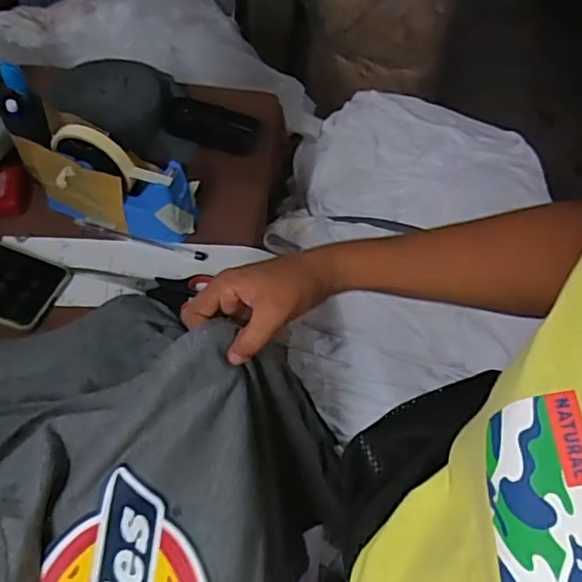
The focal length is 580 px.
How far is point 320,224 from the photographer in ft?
2.587

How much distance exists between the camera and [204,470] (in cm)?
42.2

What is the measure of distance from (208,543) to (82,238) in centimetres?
33.8

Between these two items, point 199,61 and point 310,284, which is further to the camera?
point 199,61

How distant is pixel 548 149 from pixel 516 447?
74.14 inches

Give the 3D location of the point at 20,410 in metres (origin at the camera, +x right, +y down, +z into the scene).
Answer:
(-0.220, 0.098, 0.463)

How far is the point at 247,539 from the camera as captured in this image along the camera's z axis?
41.8 centimetres

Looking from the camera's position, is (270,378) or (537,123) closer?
(270,378)

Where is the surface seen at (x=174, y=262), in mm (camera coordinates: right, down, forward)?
(-118, -29, 584)

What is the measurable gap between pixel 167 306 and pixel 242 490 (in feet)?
0.637

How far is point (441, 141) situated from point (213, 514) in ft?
2.065

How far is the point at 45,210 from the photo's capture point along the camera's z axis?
2.002 ft

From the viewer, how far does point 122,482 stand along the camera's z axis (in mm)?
408

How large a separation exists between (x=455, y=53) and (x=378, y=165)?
117.2 centimetres

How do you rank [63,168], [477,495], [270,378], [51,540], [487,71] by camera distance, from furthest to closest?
[487,71] > [63,168] > [270,378] > [51,540] > [477,495]

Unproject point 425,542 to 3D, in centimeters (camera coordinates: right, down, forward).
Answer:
(6.8, 12.9, 30.4)

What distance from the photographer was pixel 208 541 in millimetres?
409

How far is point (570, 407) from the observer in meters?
0.214

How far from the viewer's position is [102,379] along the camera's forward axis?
49.6 centimetres

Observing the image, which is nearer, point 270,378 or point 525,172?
point 270,378

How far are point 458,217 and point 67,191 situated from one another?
1.681ft

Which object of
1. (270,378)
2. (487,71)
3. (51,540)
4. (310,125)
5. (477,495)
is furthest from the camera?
(487,71)

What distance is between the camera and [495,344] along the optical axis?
682mm
